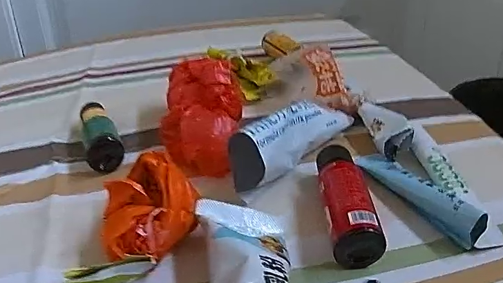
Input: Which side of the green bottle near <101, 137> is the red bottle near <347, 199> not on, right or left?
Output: left
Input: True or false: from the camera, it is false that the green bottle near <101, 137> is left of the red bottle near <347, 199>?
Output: false
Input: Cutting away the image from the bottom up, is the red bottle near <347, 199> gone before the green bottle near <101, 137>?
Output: yes
